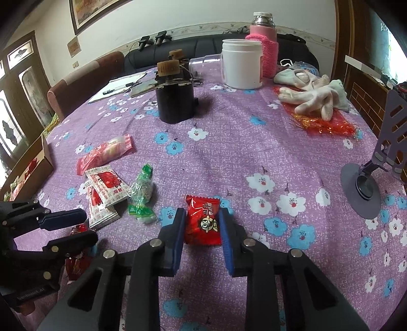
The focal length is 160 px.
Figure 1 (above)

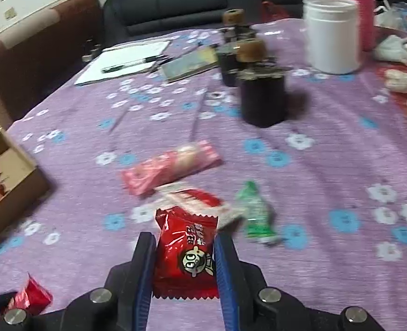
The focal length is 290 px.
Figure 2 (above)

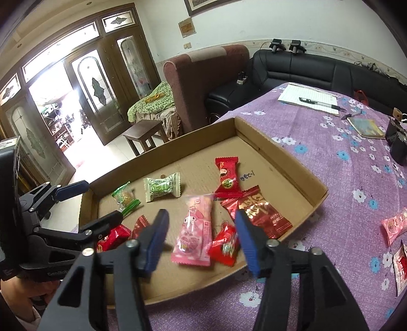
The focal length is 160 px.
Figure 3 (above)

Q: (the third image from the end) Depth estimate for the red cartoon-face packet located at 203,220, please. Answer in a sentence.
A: Measured from the camera, the red cartoon-face packet located at 203,220 is 113 millimetres away.
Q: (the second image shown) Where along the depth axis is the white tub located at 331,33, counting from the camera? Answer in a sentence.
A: The depth of the white tub located at 331,33 is 341 millimetres.
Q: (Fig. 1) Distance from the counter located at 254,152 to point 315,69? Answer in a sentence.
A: As the crow flies, point 315,69 to the counter located at 254,152 is 1029 millimetres.
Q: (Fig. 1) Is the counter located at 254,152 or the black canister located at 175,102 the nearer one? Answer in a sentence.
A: Out of the counter located at 254,152 and the black canister located at 175,102, closest to the camera is the counter.
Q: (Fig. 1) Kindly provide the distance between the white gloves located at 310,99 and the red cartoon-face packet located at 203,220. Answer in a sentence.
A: The white gloves located at 310,99 and the red cartoon-face packet located at 203,220 are 244 millimetres apart.
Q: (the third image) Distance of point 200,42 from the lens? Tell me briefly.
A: The depth of point 200,42 is 1653 millimetres.
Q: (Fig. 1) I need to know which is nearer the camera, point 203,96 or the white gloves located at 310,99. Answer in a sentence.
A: From the camera's viewpoint, the closer of point 203,96 and the white gloves located at 310,99 is the white gloves located at 310,99.
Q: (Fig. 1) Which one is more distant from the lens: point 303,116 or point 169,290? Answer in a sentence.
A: Seen from the camera, of point 303,116 and point 169,290 the further one is point 303,116.
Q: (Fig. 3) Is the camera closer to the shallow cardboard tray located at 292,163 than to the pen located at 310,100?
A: Yes
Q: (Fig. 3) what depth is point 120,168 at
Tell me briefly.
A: The z-distance from the camera to point 120,168 is 238 millimetres.
